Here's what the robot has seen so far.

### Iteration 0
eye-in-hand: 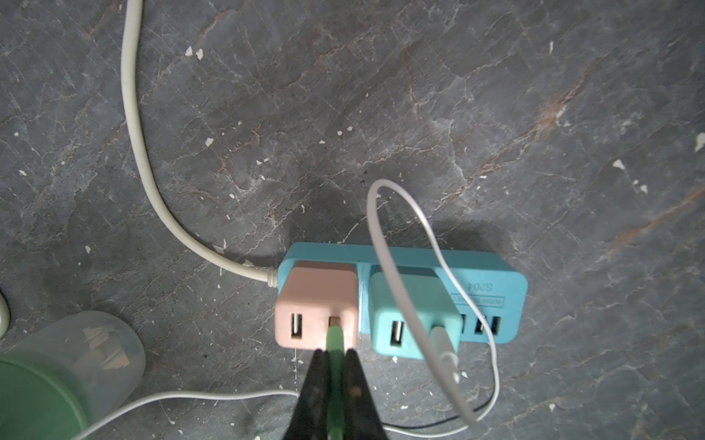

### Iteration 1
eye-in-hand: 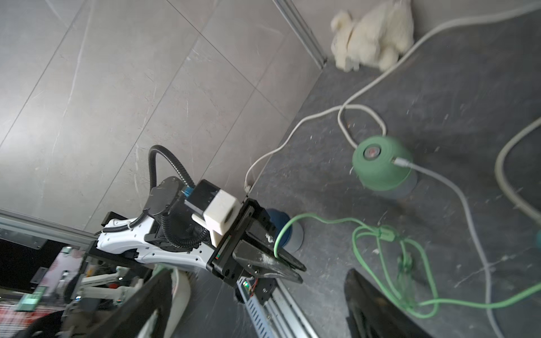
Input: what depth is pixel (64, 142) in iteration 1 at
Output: about 0.551 m
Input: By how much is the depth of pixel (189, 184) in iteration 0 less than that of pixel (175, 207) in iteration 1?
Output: 0.055 m
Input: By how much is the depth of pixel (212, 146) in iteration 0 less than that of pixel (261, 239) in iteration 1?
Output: 0.065 m
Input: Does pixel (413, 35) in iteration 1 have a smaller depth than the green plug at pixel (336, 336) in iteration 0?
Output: no
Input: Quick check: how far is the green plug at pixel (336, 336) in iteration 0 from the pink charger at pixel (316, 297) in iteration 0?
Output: about 0.029 m
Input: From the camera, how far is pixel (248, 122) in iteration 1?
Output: about 0.779 m
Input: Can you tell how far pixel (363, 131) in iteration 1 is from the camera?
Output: about 0.499 m
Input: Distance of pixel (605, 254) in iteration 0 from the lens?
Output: about 0.178 m
